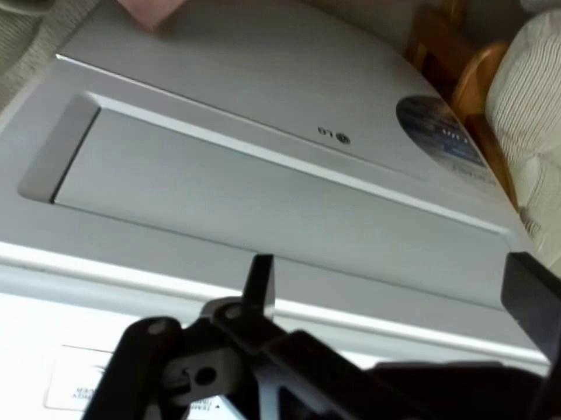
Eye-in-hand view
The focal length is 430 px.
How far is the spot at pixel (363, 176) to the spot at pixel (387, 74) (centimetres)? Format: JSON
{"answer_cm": 31.7}

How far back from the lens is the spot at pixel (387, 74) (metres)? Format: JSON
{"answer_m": 0.635}

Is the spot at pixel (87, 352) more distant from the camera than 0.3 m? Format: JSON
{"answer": false}

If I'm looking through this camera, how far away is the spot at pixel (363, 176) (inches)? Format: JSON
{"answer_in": 15.2}

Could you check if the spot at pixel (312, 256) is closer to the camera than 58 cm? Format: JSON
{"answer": true}

